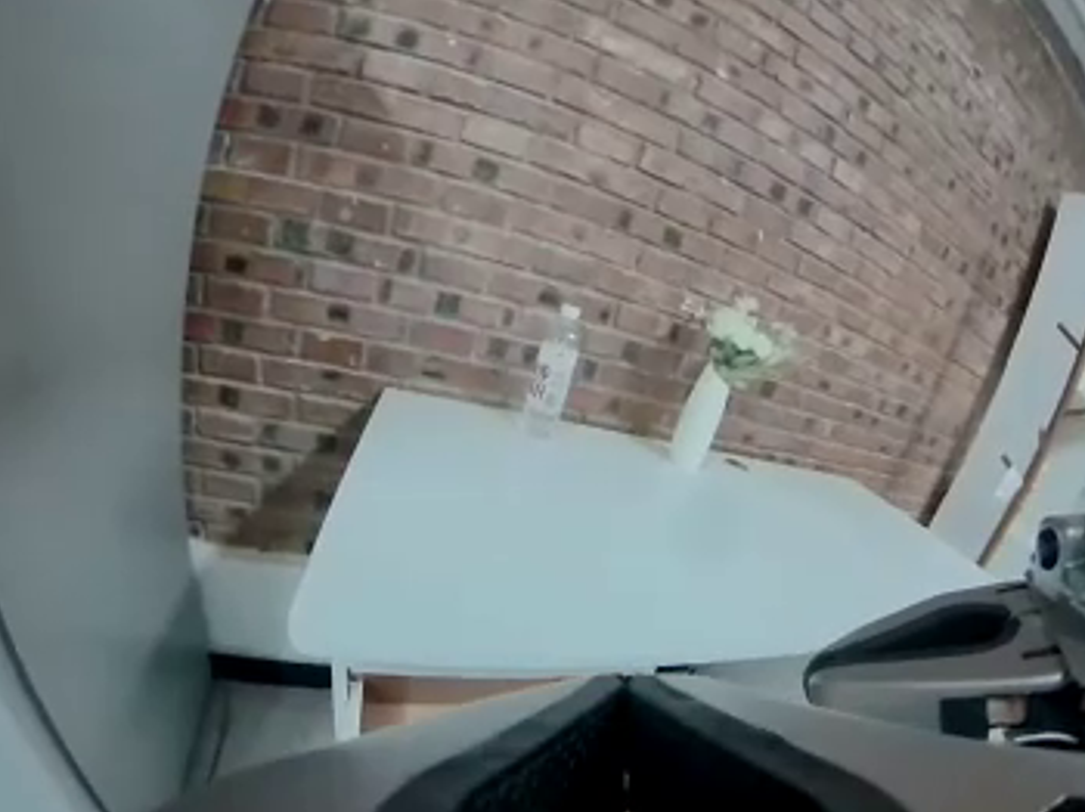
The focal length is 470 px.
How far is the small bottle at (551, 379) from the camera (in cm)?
78.1
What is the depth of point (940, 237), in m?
1.083
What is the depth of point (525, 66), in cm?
64.1
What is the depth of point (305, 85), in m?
0.539
